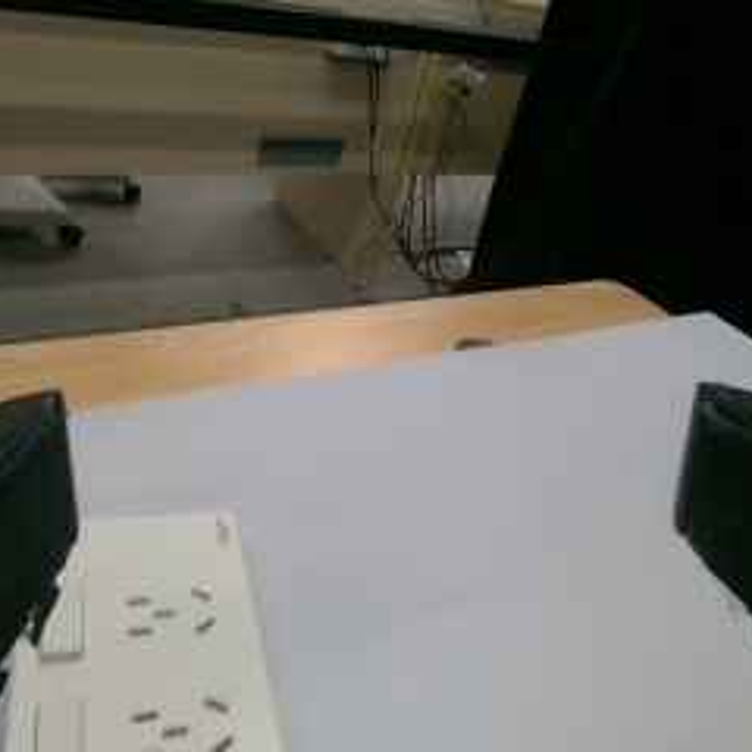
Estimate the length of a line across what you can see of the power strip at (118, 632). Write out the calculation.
Physical span ≈ 7.7 cm
Opposite edges: (42, 632), (258, 632)
Span in the image = 258 - 42 = 216 px
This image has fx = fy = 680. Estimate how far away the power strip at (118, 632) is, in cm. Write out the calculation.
Distance from the camera = focal length * physical span / span in the image = 680 * 7.7 / 216 = 24.2 cm
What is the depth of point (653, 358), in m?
0.532
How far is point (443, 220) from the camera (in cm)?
185.2
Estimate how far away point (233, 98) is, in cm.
138.6
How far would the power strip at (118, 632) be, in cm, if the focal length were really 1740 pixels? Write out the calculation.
Distance from the camera = focal length * physical span / span in the image = 1740 * 7.7 / 216 = 62.0 cm
